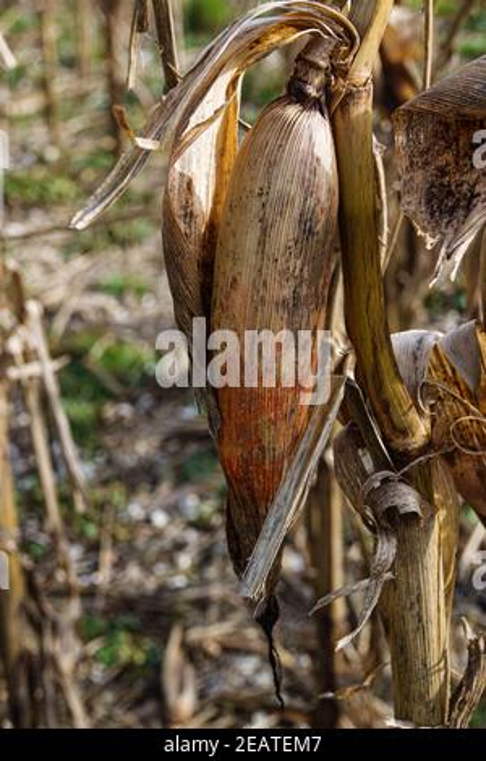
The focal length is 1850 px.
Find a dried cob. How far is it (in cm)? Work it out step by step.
Position in the image: (276, 289)
Edges: (261, 619), (310, 46)
Apparent size = sqrt((310 - 261)**2 + (619 - 46)**2) = 575 px
Physical size ~ 24.5 cm
Distance = focal length * physical size / apparent size = 1850 * 24.5 / 575 = 78.8 cm
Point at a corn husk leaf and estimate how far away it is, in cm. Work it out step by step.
Position in the image: (290, 494)
Edges: (247, 598), (342, 378)
Apparent size = sqrt((342 - 247)**2 + (598 - 378)**2) = 240 px
Physical size ~ 10.4 cm
Distance = focal length * physical size / apparent size = 1850 * 10.4 / 240 = 80.2 cm
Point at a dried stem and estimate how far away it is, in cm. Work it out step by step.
Position in the image: (328, 583)
Edges: (324, 460), (328, 726)
Apparent size = sqrt((328 - 324)**2 + (726 - 460)**2) = 266 px
Physical size ~ 20.2 cm
Distance = focal length * physical size / apparent size = 1850 * 20.2 / 266 = 140.5 cm
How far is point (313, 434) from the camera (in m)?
0.811
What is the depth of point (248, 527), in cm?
83.1
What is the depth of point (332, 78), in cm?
78.4
